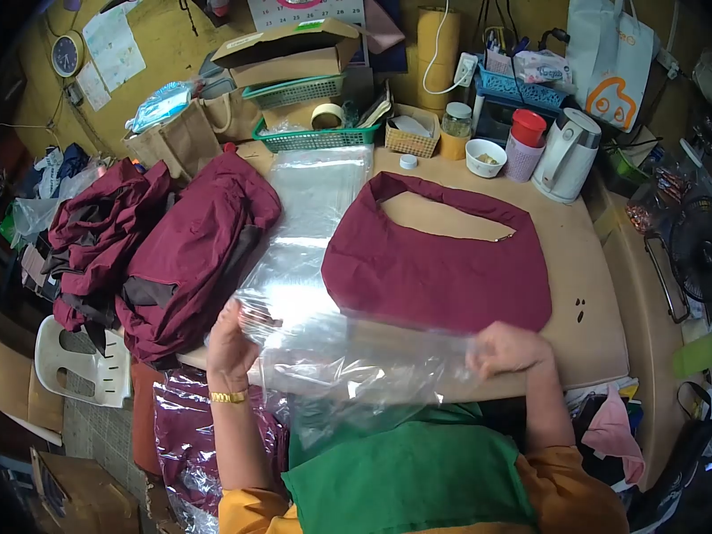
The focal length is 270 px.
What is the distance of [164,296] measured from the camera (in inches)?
16.21

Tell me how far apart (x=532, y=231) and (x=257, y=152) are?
0.733 meters

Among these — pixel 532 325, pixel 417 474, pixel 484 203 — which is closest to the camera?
pixel 417 474

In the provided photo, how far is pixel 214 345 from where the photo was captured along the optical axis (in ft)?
0.970

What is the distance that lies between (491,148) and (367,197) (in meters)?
0.358

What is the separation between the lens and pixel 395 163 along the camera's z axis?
634 mm

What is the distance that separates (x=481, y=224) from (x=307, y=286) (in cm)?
35.6

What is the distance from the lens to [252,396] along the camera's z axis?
0.563 m

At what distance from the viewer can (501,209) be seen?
0.468 metres

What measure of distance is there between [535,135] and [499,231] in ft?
0.806

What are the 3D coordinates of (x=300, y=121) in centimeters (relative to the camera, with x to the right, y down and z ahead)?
(-18.6, -47.9, 79.9)

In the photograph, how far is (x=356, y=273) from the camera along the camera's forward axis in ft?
1.454

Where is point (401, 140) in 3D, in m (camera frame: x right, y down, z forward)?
(0.106, -0.301, 0.595)

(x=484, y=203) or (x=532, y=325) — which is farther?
(x=484, y=203)

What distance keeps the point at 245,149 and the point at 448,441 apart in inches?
33.87

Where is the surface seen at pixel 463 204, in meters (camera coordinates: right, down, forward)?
(0.209, -0.122, 0.496)

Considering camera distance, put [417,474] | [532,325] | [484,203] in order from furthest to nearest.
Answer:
[484,203] → [532,325] → [417,474]

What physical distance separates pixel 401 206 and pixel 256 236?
29.8cm

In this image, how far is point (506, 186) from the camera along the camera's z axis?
56.0 centimetres

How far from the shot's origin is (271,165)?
0.672m

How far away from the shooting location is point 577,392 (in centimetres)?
36.4

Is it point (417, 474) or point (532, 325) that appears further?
point (532, 325)
